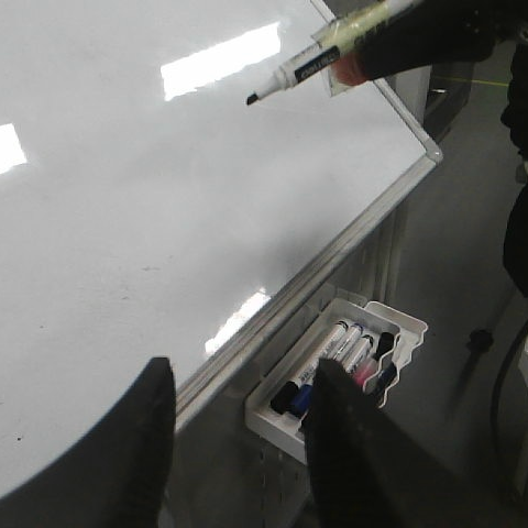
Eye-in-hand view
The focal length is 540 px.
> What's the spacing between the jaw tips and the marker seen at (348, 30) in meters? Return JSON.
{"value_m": 0.240}
